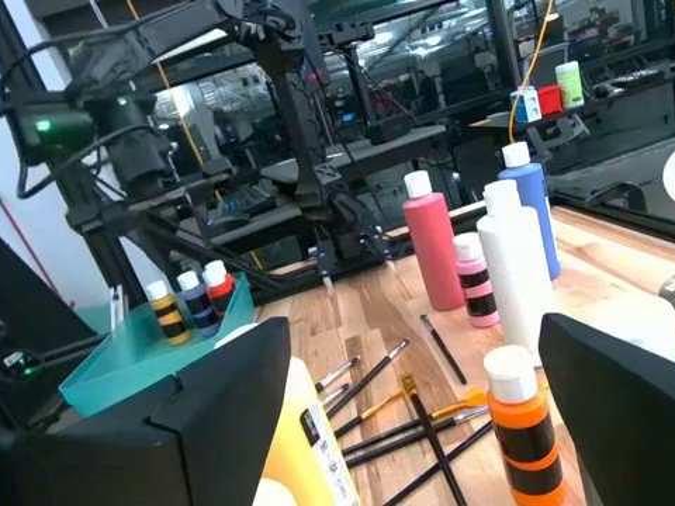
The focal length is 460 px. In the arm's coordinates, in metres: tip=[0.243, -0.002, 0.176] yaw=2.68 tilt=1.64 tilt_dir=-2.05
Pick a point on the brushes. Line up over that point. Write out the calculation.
Brushes: at (423, 420)
Going straight down, the gripper lands: below the picture
Error right in the picture: about -0.035 m
Error up in the picture: about 0.217 m
Picture right, in the arm's axes = (cos(yaw), sin(yaw)) = (cos(2.68), sin(2.68)) = (-0.895, 0.445)
Picture up, in the arm's axes = (-sin(yaw), cos(yaw)) = (-0.445, -0.895)
Move = error right * picture right + error up * picture up = -0.035 * (-0.895, 0.445) + 0.217 * (-0.445, -0.895) = (-0.065, -0.210) m
Target = tip + move = (0.243, -0.002) + (-0.065, -0.210) = (0.178, -0.212) m
Length of the move = sqrt((-0.065)^2 + (-0.210)^2) = 0.220 m
Lined up before moving (within 0.02 m)? 0.220 >= 0.02, so no
